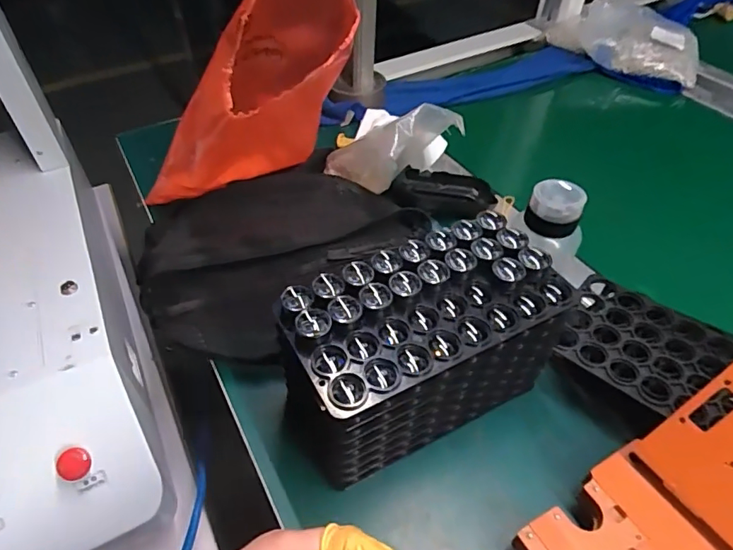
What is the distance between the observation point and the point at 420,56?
0.870m

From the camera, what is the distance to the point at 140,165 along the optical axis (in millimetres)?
682

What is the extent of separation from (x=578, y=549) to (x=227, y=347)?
302 millimetres

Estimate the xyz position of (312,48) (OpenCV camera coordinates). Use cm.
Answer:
(-6.3, -25.6, 55.2)

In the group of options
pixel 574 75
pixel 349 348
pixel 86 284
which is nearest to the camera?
pixel 349 348

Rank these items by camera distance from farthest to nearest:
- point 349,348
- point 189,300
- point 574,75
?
1. point 574,75
2. point 189,300
3. point 349,348

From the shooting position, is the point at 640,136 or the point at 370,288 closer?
the point at 370,288

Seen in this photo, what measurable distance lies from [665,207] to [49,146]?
1015 mm

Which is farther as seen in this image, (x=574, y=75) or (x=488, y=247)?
(x=574, y=75)

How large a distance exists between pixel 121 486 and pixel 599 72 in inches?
35.34

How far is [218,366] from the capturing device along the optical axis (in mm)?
428

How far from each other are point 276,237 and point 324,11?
0.781 ft

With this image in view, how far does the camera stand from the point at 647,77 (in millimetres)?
804

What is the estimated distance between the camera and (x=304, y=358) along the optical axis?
30.9 cm

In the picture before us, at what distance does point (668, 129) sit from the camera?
84.1 cm

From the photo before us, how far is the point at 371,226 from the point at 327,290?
0.194m

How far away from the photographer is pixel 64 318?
499 mm

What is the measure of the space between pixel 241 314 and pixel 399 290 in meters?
0.194

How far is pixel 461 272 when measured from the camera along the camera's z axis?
35.3cm

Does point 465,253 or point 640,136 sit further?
point 640,136

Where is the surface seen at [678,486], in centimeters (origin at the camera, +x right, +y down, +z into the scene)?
(20.3, 13.8, 33.8)

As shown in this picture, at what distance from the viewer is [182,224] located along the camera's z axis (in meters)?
0.510

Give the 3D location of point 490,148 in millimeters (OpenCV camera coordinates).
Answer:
(238, -245, 976)
